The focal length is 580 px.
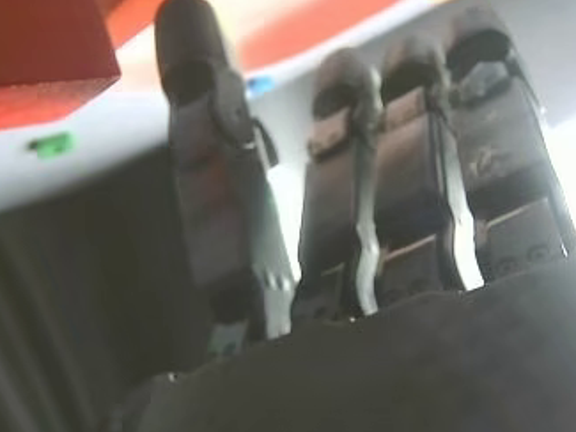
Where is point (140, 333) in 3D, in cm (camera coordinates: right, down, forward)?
(-20.6, 16.6, 81.9)

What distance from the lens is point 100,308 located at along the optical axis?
32.14 inches

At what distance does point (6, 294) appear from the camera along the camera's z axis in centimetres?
78.1

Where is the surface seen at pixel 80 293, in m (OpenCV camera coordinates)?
(-0.287, 0.107, 0.814)

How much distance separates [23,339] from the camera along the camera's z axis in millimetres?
776

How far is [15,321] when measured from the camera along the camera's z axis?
77.7cm

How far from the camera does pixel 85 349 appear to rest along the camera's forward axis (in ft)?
2.620

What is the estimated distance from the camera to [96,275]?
0.827 meters

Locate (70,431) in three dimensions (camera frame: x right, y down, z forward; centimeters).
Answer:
(-28.6, 28.3, 76.7)

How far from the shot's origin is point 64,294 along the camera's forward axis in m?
0.808

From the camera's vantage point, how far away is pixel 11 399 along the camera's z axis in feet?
2.456

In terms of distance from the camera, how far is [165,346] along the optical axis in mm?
819
